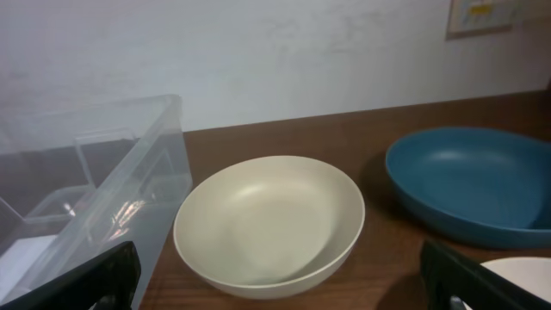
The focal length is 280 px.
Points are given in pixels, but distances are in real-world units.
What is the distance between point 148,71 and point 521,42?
0.76m

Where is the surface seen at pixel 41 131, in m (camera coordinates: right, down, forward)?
(-0.346, -0.034, 0.414)

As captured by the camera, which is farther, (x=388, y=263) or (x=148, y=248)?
(x=148, y=248)

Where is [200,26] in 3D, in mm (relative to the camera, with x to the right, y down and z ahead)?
(-141, -248, 540)

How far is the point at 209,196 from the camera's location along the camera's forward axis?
35.5 centimetres

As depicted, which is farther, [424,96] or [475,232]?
[424,96]

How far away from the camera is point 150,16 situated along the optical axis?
0.53 metres

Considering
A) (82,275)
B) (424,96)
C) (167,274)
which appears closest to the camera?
(82,275)

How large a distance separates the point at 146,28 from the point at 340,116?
43.0 centimetres

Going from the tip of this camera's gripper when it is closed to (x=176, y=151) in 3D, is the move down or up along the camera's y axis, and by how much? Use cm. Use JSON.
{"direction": "up", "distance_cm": 3.8}

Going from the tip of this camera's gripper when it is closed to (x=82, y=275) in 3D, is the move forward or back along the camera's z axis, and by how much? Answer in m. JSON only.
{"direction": "back", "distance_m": 0.024}

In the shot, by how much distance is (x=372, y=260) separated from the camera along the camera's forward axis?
0.28 m

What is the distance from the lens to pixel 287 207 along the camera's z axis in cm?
36.9

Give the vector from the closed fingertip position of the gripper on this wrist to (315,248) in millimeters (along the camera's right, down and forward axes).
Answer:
(47, 68, 210)

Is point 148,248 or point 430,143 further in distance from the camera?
point 430,143

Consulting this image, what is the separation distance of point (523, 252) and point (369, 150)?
0.24 metres

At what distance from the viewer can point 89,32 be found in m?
0.54

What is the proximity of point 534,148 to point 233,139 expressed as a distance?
461 millimetres

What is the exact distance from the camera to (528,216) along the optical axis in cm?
30.2

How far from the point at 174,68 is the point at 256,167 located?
12.90 inches

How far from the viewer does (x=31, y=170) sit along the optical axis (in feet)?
1.42

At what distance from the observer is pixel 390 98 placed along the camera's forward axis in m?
0.61

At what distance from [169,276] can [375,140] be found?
0.39 metres

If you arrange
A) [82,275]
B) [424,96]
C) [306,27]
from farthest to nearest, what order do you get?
[424,96]
[306,27]
[82,275]

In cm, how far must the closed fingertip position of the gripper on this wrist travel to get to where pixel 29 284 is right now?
15.1

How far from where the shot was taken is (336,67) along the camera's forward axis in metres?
0.58

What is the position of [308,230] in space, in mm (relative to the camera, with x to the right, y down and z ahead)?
(42, 90, 329)
